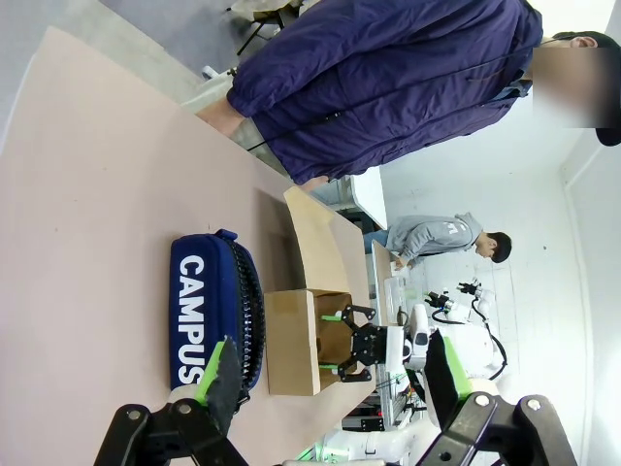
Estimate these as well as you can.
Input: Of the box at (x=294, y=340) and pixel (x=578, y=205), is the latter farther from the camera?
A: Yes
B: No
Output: A
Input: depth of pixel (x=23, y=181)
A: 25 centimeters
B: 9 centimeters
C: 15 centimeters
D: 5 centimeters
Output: A
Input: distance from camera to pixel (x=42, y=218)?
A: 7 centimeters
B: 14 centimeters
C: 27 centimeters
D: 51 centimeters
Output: C
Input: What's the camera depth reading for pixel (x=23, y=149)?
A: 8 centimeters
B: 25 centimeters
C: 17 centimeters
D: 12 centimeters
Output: B
